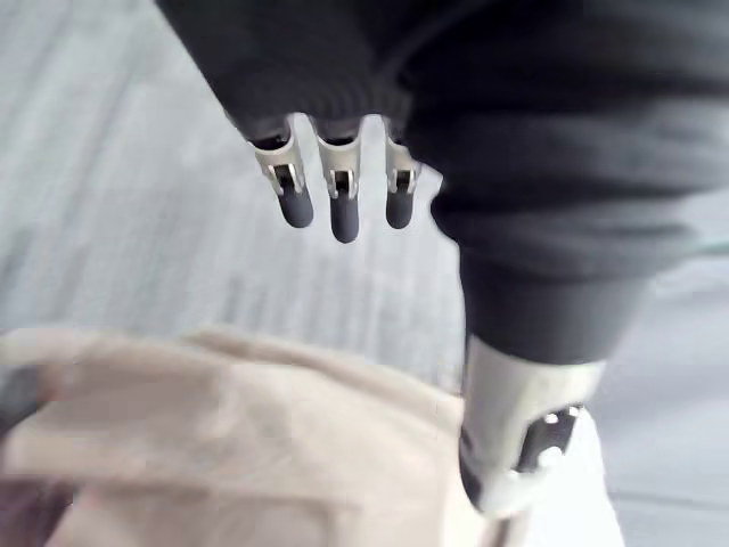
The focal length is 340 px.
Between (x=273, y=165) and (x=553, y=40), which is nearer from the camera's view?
(x=553, y=40)

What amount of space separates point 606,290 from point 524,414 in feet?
0.10

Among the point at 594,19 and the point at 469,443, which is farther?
the point at 469,443

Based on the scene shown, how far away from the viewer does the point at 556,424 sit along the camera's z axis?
0.232 ft

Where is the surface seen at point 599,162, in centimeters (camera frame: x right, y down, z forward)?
(3.1, -1.7, 4.7)

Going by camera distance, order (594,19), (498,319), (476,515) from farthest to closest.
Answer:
(476,515)
(498,319)
(594,19)

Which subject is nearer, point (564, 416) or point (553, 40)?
point (553, 40)

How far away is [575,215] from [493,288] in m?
0.02

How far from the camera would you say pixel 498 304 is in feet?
0.20

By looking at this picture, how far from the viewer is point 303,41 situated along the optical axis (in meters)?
0.07

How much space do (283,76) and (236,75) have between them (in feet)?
0.04

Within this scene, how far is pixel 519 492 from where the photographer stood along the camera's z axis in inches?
3.29

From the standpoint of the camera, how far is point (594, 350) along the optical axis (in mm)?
62

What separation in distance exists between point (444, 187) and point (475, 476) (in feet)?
0.23

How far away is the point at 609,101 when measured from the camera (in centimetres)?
4.5

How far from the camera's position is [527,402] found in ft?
0.22

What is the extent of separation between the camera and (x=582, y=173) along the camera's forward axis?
0.158 ft

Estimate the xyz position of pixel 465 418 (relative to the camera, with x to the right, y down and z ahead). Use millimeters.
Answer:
(22, 34, 85)

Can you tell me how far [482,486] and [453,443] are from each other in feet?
0.48

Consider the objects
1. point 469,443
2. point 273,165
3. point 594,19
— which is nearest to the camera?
point 594,19

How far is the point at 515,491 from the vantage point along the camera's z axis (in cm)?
8.3

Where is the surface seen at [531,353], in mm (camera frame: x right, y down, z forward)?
(29, 13, 63)
